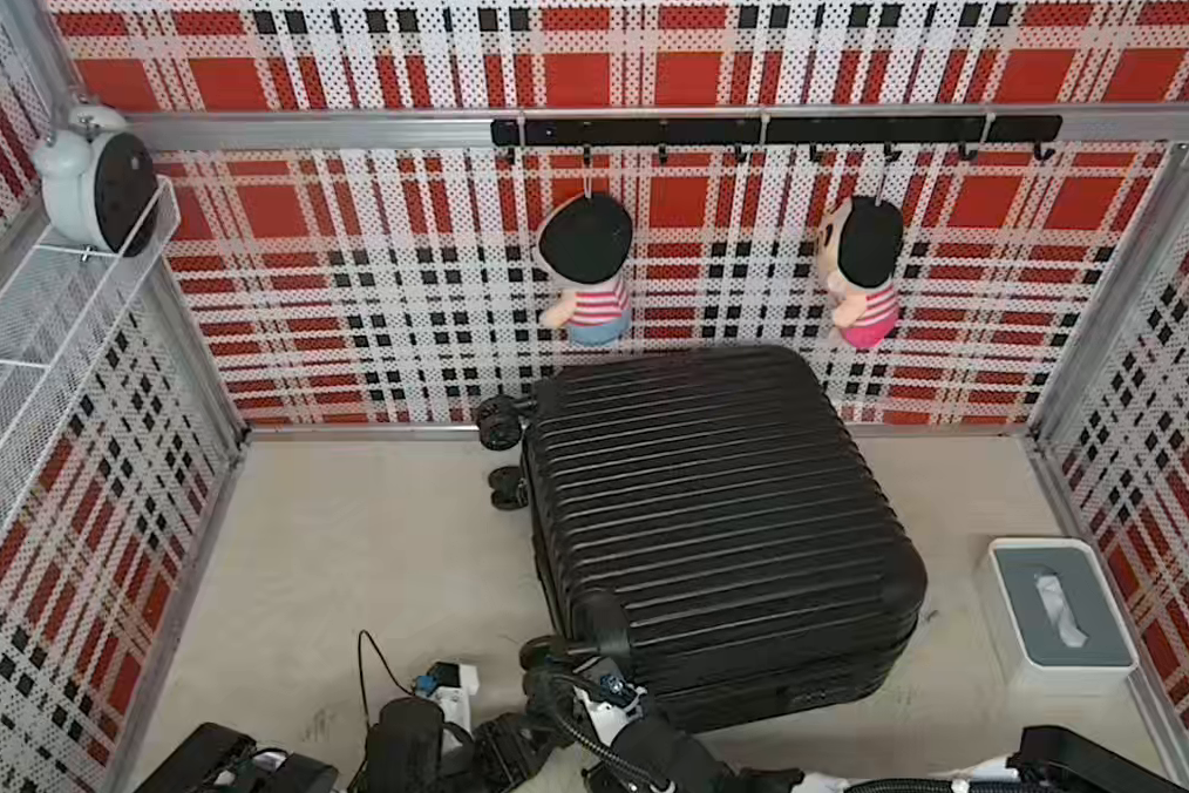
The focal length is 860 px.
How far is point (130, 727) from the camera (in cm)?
100.2
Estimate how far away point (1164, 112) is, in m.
0.912
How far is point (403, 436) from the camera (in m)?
1.298
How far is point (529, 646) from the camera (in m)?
0.801
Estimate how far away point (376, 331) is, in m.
1.161
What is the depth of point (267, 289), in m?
1.097
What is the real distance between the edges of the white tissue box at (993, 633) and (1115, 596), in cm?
16.0
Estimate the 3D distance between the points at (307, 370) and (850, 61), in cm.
79.0
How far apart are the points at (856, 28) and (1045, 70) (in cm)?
20.8
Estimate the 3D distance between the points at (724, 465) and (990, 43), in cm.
50.3
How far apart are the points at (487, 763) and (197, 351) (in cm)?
70.4
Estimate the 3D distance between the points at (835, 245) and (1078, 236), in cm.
33.6
